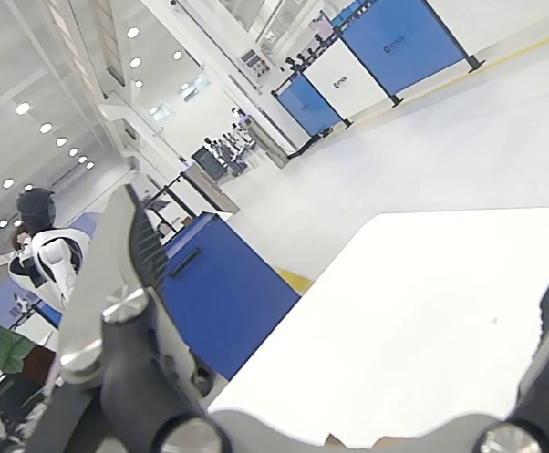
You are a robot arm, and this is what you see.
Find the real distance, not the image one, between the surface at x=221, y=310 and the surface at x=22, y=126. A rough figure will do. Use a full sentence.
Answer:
A string stretched from the surface at x=221, y=310 to the surface at x=22, y=126 would measure 629 cm.
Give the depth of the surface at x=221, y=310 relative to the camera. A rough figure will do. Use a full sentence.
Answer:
The surface at x=221, y=310 is at a depth of 181 cm.
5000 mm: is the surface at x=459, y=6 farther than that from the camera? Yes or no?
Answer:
No.
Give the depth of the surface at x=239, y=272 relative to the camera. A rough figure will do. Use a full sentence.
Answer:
Seen from the camera, the surface at x=239, y=272 lies at a depth of 184 cm.
